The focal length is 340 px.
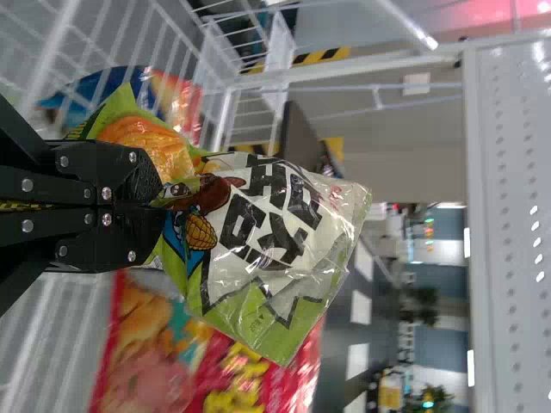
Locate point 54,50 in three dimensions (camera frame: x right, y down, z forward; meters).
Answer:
(-0.199, -0.137, 0.297)

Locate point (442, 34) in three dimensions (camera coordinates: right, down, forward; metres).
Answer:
(0.841, -0.876, 1.728)

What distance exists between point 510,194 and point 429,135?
141.7cm

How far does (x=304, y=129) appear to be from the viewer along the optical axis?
1.481m

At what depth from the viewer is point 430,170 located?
185.6 centimetres

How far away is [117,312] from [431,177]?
1915 millimetres

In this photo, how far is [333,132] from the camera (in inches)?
73.02

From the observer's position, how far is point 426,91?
1658 mm

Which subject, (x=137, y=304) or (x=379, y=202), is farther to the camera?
(x=379, y=202)

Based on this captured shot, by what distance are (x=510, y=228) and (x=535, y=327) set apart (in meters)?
0.092

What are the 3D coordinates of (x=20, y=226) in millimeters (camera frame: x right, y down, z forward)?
(-72, 6, 93)

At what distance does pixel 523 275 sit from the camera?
31.7cm

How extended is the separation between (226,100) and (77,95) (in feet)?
0.698

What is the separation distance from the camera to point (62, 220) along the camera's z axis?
10.7 centimetres

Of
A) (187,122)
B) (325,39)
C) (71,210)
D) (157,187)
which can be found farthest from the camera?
(325,39)

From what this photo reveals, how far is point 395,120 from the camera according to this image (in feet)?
5.624

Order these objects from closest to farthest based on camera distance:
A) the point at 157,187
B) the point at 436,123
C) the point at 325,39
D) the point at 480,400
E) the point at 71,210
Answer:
the point at 71,210, the point at 157,187, the point at 480,400, the point at 436,123, the point at 325,39

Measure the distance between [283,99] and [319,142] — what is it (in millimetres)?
380

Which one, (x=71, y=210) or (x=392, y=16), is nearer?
(x=71, y=210)

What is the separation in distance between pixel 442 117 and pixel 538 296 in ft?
4.939

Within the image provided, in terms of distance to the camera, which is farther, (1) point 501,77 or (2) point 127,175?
(1) point 501,77

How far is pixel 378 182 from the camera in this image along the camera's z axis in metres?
2.096

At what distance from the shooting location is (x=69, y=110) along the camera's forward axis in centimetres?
45.2
